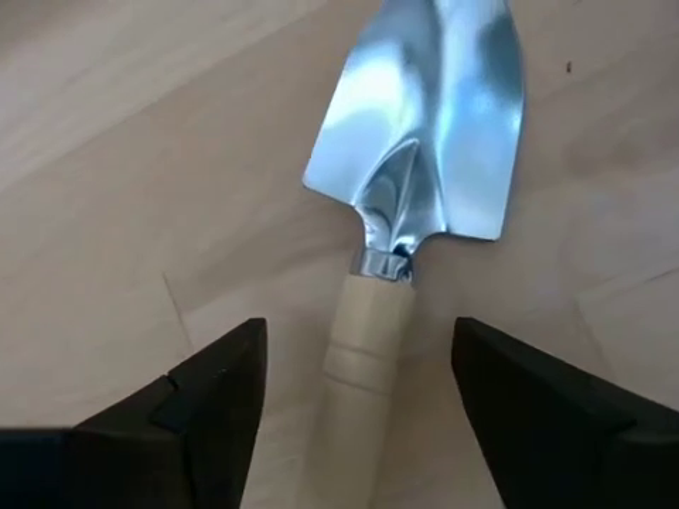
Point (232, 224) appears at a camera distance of 4.8 inches.
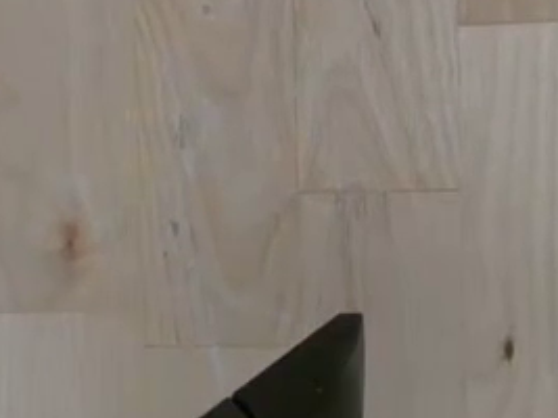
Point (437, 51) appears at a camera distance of 7.4 inches.
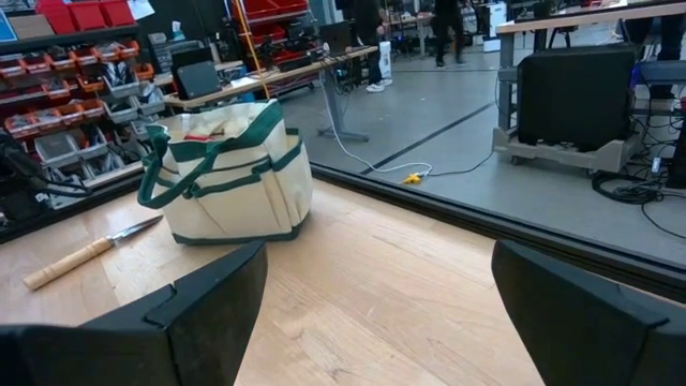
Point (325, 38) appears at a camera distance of 120.4 inches.
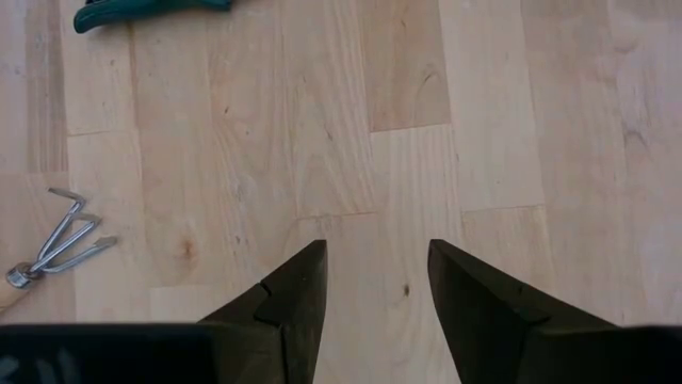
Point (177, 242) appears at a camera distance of 8.1 inches.
